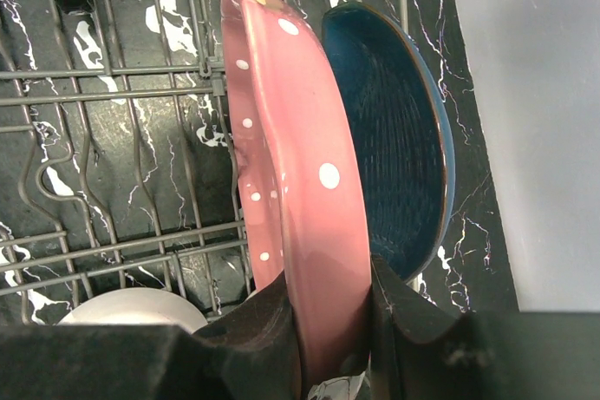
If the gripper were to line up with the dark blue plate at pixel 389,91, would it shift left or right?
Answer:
Right!
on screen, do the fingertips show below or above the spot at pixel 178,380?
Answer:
The fingertips appear above the spot at pixel 178,380 in the photo.
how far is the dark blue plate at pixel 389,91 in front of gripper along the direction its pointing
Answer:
About 3.5 inches along the axis.
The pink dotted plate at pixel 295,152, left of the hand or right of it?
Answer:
For the pink dotted plate at pixel 295,152, it's left.
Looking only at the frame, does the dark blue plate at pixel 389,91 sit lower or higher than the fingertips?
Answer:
The dark blue plate at pixel 389,91 is higher in the frame.
